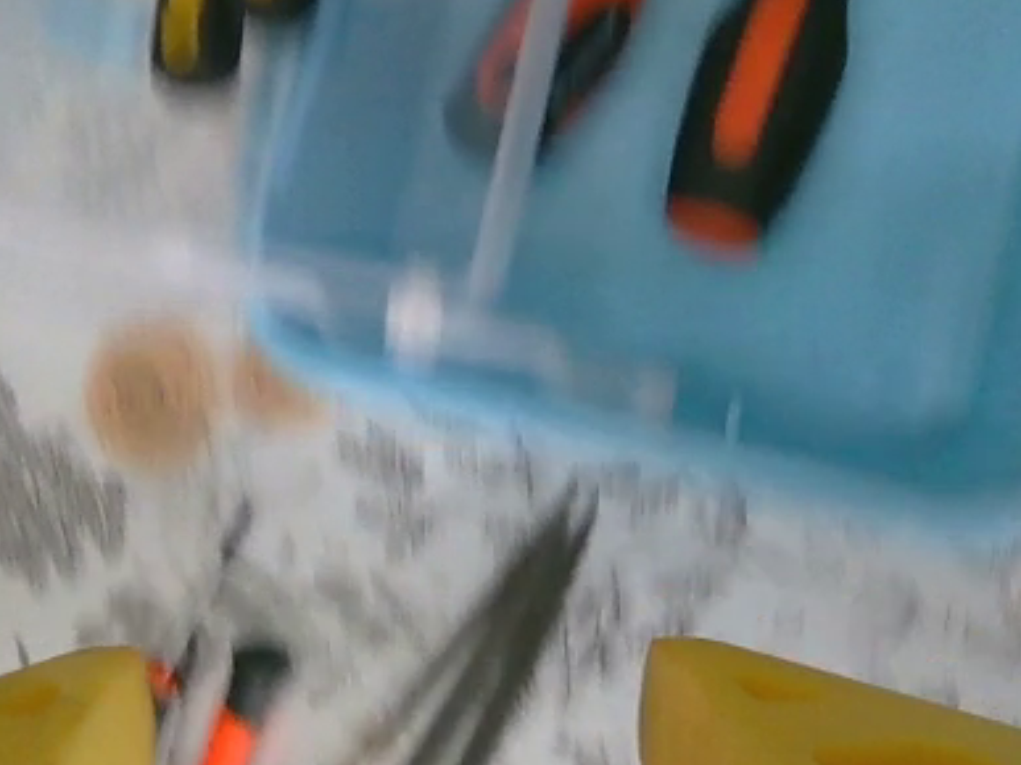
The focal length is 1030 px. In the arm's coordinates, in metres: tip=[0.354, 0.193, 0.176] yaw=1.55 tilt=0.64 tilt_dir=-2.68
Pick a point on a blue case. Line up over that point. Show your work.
Blue case: at (1011, 146)
Where the gripper would land: (615, 524)
Gap right in the image ≈ 0.091 m
Gap up in the image ≈ 0.083 m
Image right, in the arm's axes = (cos(yaw), sin(yaw)) = (cos(1.55), sin(1.55)) = (0.021, 1.000)
Image up, in the arm's axes = (-sin(yaw), cos(yaw)) = (-1.000, 0.021)
Move = gap right × image right + gap up × image up = 0.091 × (0.021, 1.000) + 0.083 × (-1.000, 0.021) = (-0.081, 0.093) m
New position = tip + move = (0.354, 0.193) + (-0.081, 0.093) = (0.273, 0.286) m
Distance to move = √((-0.081)² + 0.093²) = 0.123 m
Lined up to begin with (within 0.02 m)? 0.123 ≥ 0.02, so no
